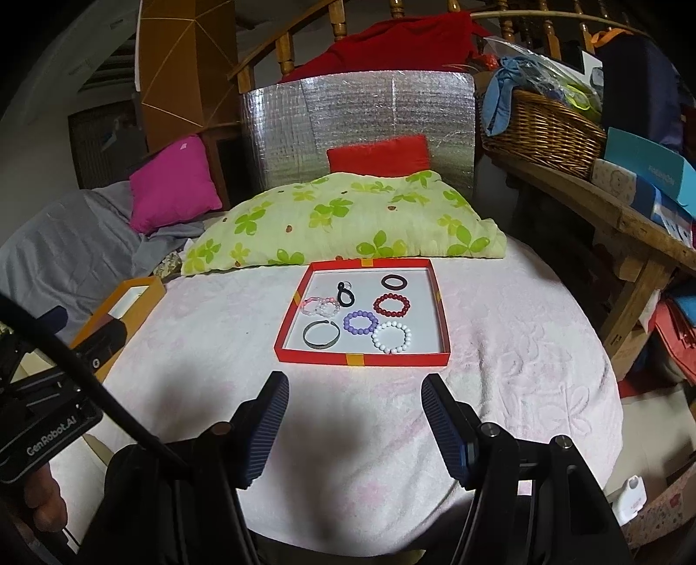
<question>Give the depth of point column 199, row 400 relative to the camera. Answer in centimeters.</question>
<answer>about 36.1 centimeters</answer>
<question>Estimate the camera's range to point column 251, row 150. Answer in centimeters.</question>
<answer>about 102.5 centimeters</answer>
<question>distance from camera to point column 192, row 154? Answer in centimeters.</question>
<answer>about 77.1 centimeters</answer>
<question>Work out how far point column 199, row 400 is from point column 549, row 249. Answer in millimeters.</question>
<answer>about 1237 millimeters</answer>
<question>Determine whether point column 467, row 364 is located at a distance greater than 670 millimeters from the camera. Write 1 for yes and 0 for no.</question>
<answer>0</answer>
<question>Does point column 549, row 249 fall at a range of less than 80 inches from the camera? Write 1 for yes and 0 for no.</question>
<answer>1</answer>
